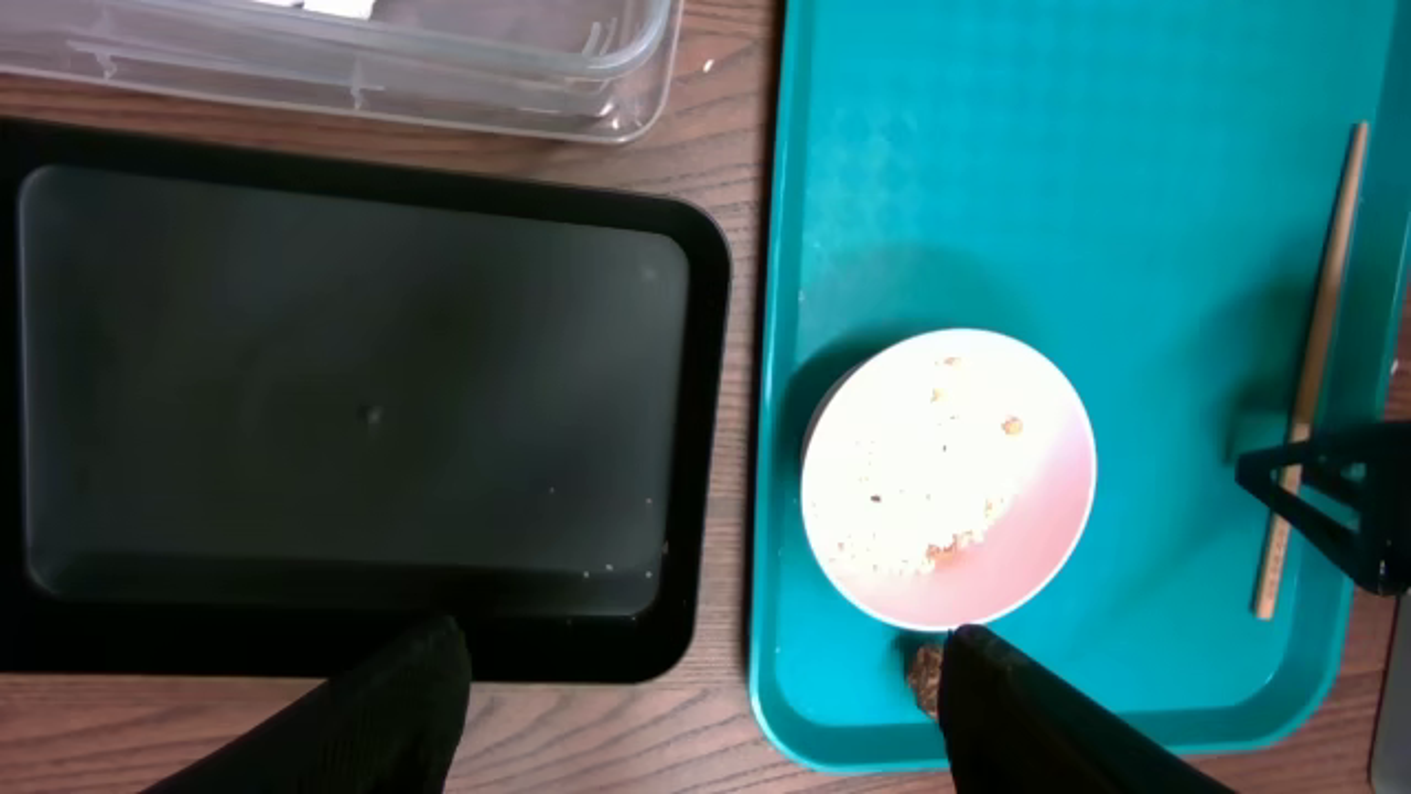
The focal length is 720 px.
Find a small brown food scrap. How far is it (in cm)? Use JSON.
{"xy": [922, 671], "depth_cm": 32.1}
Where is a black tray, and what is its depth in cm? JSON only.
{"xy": [369, 362], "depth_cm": 28.2}
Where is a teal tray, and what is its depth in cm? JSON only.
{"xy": [1061, 162], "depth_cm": 31.3}
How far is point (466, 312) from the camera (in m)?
0.284
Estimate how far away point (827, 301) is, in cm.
30.6
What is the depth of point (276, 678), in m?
0.297
